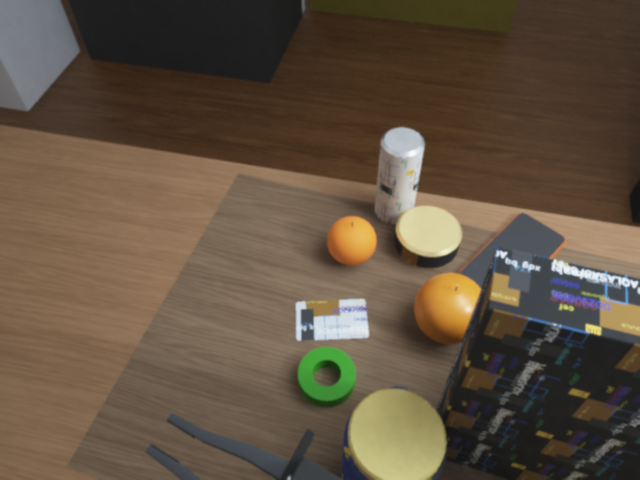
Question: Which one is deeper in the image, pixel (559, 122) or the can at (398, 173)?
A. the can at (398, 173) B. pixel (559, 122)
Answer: B. pixel (559, 122)

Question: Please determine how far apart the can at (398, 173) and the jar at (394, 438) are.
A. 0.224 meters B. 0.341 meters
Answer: B. 0.341 meters

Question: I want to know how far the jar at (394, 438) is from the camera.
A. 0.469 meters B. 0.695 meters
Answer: A. 0.469 meters

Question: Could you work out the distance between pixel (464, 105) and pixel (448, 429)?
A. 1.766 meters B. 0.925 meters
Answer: A. 1.766 meters

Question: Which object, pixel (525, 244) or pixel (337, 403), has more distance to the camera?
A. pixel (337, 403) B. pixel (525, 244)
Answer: B. pixel (525, 244)

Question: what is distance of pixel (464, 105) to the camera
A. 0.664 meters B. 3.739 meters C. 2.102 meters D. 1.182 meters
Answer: C. 2.102 meters

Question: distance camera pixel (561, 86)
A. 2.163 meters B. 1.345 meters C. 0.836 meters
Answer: A. 2.163 meters

